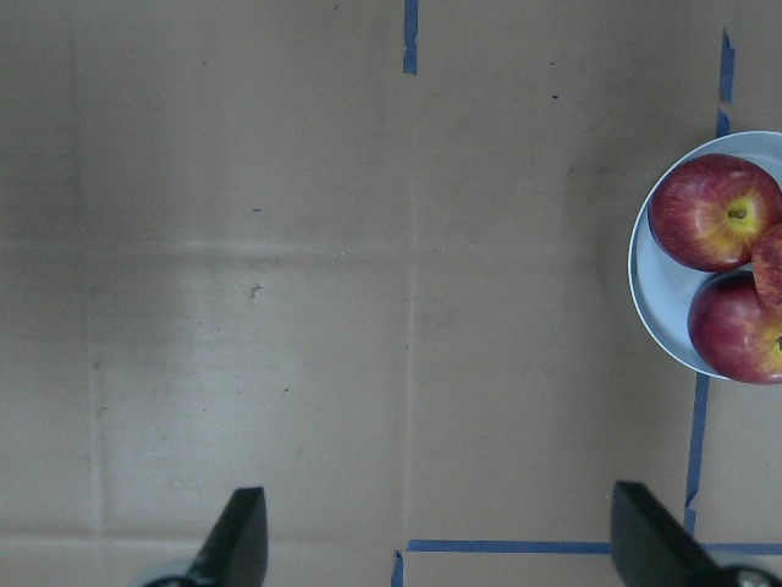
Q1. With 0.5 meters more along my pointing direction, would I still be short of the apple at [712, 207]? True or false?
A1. false

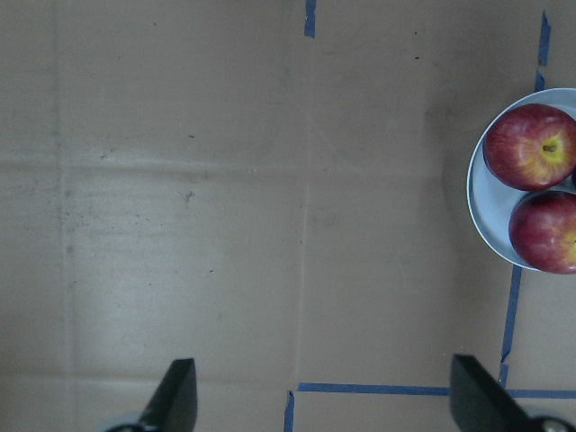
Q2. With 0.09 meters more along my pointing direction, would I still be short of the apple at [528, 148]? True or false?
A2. true

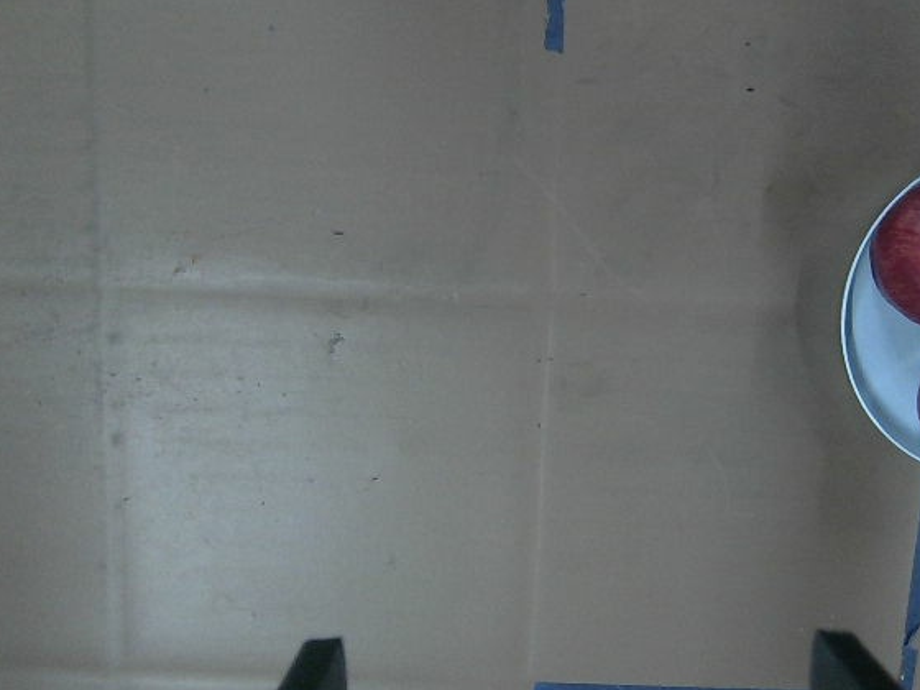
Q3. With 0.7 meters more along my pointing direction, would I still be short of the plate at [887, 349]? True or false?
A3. false

